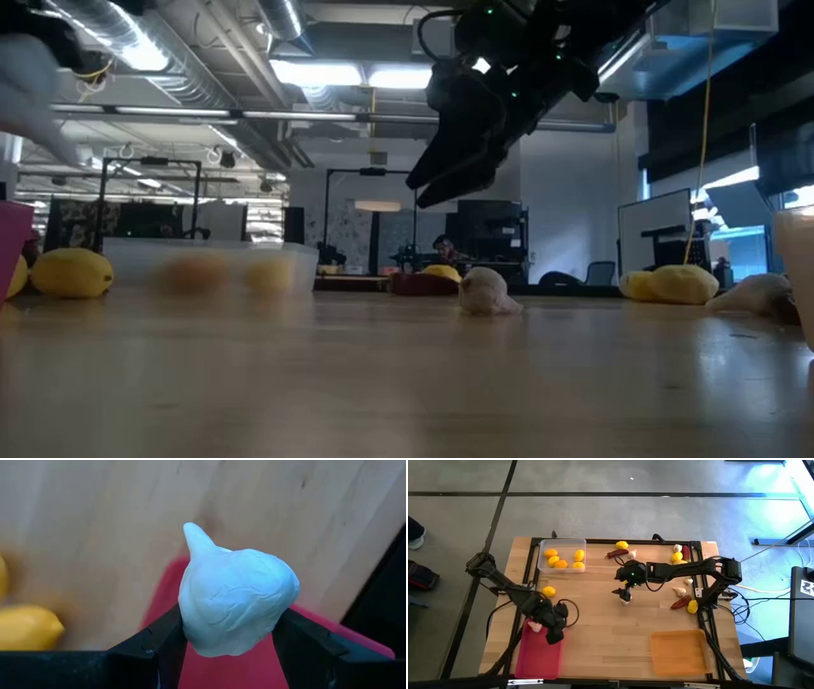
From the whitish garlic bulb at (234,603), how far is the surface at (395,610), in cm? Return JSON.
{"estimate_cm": 34.7}
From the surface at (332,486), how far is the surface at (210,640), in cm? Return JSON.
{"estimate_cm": 24.2}
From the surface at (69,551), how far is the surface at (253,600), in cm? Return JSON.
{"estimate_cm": 20.6}
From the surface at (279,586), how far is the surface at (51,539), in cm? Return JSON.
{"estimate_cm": 22.3}
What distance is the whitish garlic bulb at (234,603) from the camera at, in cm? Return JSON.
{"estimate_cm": 7.9}
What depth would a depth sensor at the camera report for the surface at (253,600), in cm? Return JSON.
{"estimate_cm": 7.9}
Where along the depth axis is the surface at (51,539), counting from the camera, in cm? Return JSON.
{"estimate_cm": 20.3}
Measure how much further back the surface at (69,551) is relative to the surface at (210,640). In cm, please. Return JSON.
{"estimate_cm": 12.3}
